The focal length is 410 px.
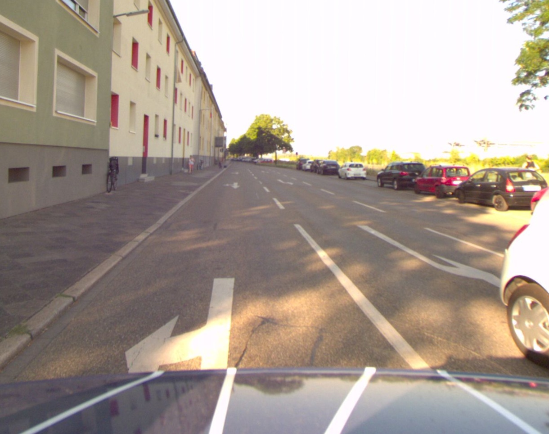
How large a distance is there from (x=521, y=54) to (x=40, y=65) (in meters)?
16.6

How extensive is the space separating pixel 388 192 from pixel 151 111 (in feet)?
46.0

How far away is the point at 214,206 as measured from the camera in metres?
13.4

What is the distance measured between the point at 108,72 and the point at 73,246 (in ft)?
28.8

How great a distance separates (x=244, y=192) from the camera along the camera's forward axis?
18.6 meters

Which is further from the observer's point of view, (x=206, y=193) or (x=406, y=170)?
(x=406, y=170)

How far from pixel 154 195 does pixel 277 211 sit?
5785 mm

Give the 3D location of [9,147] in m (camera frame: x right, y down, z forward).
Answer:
(-5.51, -1.41, 7.80)

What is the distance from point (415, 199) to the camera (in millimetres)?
19961

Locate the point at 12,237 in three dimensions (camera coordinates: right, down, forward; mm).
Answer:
(-4841, 377, 7159)

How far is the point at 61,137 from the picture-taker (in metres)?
10.2

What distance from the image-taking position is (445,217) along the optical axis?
13.3 metres

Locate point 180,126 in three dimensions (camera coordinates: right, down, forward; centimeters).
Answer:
(-800, -754, 3282)

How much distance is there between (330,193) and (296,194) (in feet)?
7.44

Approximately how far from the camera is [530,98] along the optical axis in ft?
60.0

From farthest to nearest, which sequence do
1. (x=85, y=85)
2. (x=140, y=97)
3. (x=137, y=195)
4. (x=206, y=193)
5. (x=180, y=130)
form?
(x=180, y=130), (x=140, y=97), (x=206, y=193), (x=137, y=195), (x=85, y=85)

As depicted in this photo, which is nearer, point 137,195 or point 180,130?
point 137,195

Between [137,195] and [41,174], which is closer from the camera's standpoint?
[41,174]

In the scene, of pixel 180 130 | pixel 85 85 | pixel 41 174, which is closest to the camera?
pixel 41 174

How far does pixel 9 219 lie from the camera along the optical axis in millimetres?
8155

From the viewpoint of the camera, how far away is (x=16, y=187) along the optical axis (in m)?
8.65

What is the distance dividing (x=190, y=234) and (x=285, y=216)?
335cm

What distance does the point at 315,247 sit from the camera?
7.67 metres
